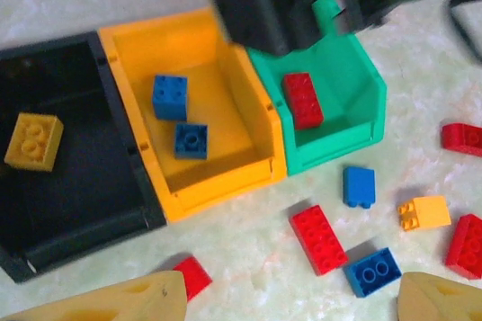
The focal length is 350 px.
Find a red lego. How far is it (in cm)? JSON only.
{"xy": [320, 244], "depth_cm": 34.8}
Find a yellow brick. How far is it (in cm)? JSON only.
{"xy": [34, 142], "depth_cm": 31.9}
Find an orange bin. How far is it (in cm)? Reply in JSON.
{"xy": [182, 44], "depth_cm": 36.7}
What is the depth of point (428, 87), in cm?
47.7
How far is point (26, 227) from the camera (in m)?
0.30
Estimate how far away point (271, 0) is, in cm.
16.4
